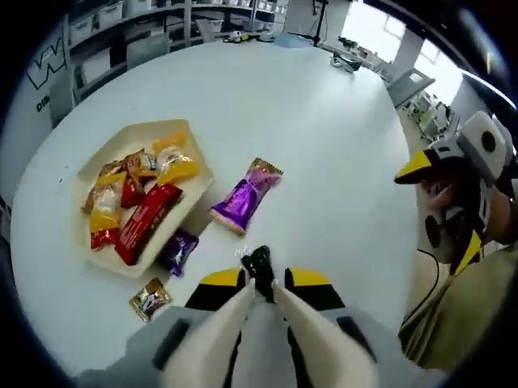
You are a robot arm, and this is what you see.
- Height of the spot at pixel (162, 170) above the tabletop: 2 centimeters.
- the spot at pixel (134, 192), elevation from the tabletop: 2 centimeters.
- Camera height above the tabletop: 16 centimeters.
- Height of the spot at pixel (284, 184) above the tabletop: 0 centimeters.
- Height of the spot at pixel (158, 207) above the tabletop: 2 centimeters.
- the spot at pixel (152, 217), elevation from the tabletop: 2 centimeters.
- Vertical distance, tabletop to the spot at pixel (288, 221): 0 centimeters.
